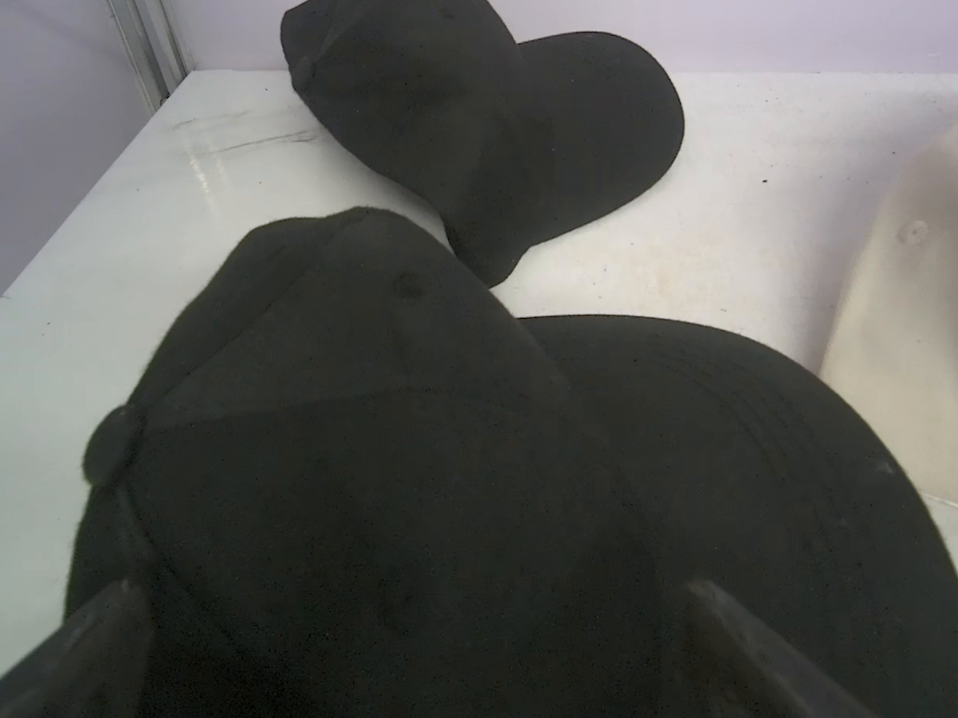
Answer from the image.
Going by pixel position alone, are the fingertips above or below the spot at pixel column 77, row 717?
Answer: above
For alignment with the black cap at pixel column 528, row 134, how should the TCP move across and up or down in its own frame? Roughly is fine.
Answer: right by 5 centimeters, up by 4 centimeters
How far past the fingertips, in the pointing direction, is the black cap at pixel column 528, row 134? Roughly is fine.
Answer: about 19 centimeters
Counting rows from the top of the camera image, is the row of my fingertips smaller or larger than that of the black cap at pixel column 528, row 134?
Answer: larger
